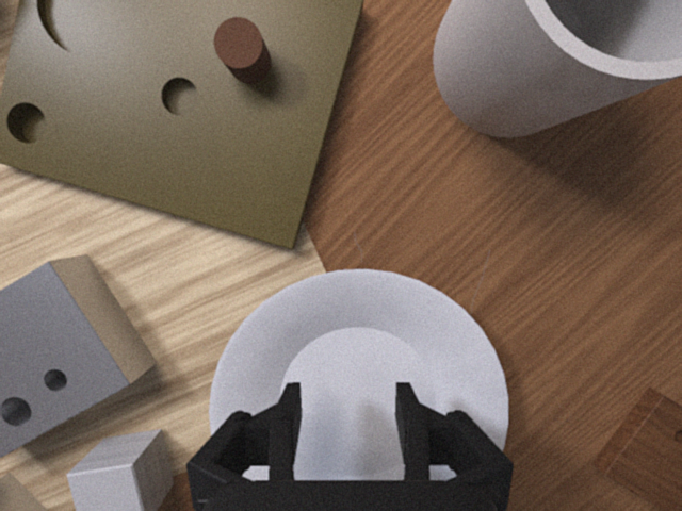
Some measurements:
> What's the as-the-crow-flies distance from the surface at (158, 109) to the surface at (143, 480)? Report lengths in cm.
18.0 centimetres
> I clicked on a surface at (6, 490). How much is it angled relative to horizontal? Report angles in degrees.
90°
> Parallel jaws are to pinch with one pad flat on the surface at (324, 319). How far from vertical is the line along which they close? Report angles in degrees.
28°
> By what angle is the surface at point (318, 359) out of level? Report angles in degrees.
0°
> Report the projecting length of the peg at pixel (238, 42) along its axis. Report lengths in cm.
2.1 centimetres
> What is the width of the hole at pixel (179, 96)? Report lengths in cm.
1.8 centimetres
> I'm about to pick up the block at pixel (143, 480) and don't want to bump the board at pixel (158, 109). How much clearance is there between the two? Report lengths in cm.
11.6 centimetres
